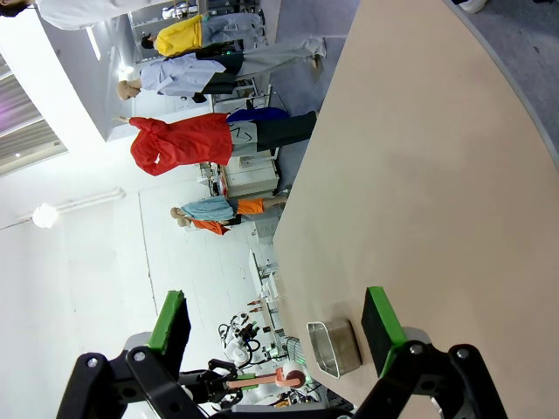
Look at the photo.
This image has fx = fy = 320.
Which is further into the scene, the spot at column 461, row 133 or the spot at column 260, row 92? the spot at column 260, row 92
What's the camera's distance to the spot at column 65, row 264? 13.6ft
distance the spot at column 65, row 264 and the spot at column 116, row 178 5.3ft
